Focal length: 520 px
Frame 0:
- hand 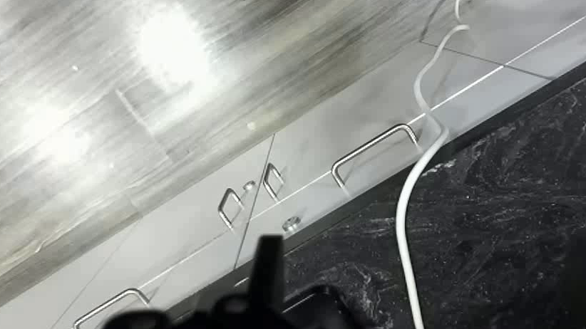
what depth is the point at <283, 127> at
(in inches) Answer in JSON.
{"result_in": 56.3}

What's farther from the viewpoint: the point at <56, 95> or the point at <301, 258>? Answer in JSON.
{"result": "point at <56, 95>"}

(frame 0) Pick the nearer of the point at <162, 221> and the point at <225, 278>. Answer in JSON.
{"result": "point at <225, 278>"}

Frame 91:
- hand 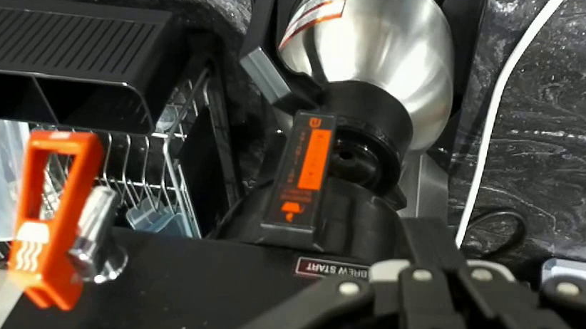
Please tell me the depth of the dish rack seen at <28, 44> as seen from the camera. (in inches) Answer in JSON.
{"result_in": 18.3}

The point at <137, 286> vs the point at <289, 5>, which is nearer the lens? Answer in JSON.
{"result": "point at <137, 286>"}

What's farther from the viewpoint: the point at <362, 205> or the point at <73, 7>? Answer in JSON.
{"result": "point at <73, 7>"}

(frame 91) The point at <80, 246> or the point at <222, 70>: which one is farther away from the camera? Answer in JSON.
{"result": "point at <222, 70>"}

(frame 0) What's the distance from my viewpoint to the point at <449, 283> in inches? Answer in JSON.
{"result_in": 21.0}

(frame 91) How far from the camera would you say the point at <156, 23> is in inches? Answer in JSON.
{"result_in": 19.2}

